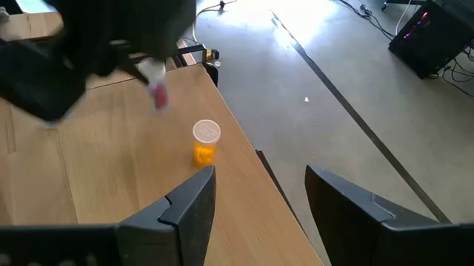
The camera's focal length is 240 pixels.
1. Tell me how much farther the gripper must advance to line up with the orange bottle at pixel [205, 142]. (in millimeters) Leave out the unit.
108
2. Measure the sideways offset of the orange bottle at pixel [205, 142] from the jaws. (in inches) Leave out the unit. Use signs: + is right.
-1.7
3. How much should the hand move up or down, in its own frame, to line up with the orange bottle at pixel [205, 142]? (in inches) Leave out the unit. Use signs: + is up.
-1.2
